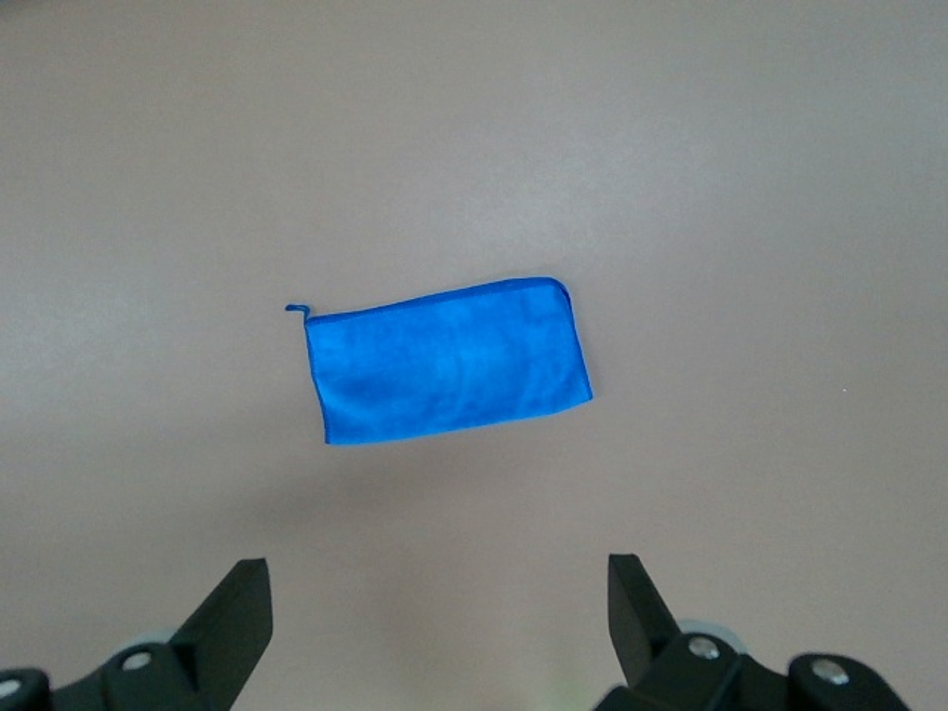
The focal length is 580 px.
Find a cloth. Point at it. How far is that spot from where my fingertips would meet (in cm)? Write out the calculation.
Where the fingertips would meet: pixel (440, 566), depth: about 16.4 cm
Cloth: pixel (489, 354), depth: about 62.7 cm
Forward = object depth - fingertip depth = 62.7 - 16.4 = 46.3 cm
Right of the fingertips: about 2.4 cm
Down from the fingertips: about -6.3 cm
Straight-line distance = sqrt(forward^2 + right^2 + down^2) = sqrt(46.3^2 + 2.4^2 + (-6.3)^2) = 46.8 cm
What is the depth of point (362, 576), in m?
0.67
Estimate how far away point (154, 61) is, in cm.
59.3
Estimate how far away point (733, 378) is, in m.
0.63
